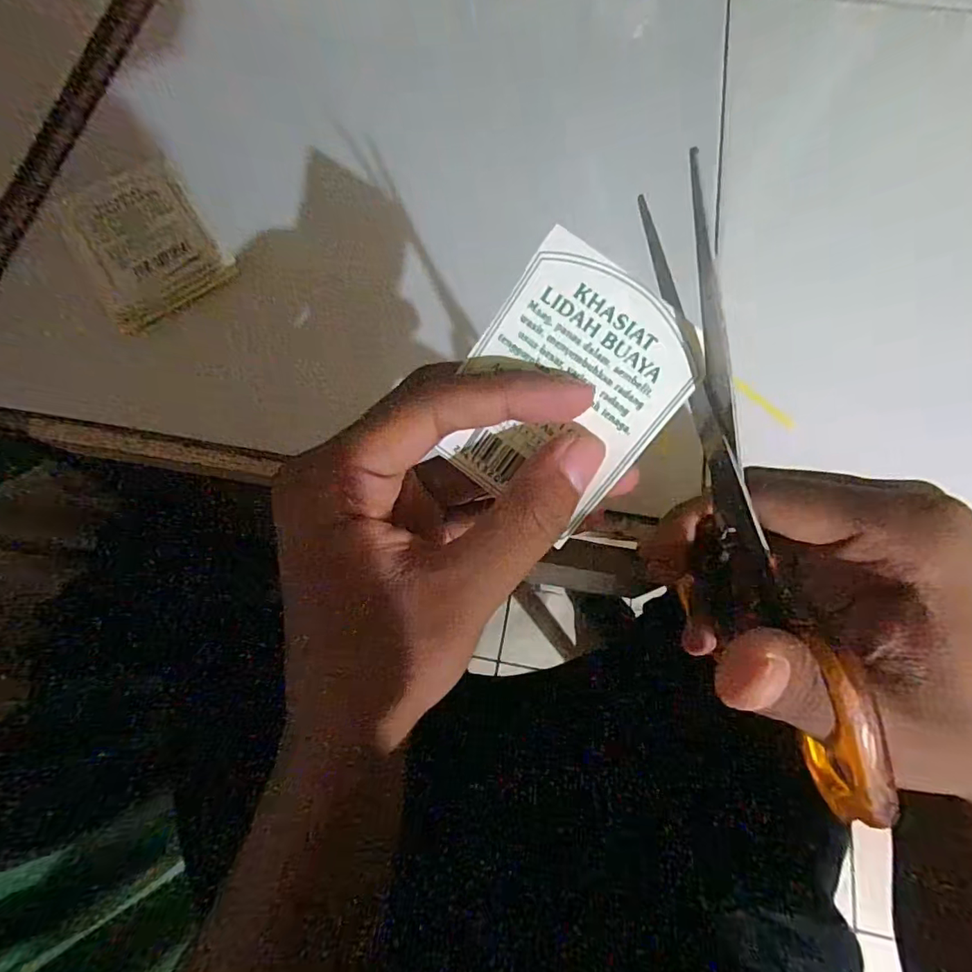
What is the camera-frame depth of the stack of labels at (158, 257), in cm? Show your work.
Opposite edges: (108, 177), (184, 308)
Actual size across the view: about 8.3 cm
Apparent size = sqrt((184 - 108)^2 + (308 - 177)^2) = 151 px
Focal length: about 520 px
Depth = focal length * actual size / apparent size = 520 * 8.3 / 151 = 28.6 cm
